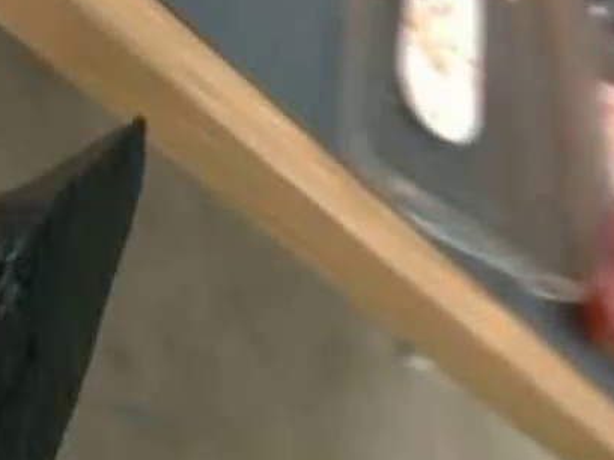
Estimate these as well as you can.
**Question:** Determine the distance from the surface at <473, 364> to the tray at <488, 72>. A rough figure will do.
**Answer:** 91 millimeters.

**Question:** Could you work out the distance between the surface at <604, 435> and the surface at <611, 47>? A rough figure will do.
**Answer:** 175 millimeters.

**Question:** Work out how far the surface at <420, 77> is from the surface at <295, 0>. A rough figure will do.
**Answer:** 48 millimeters.

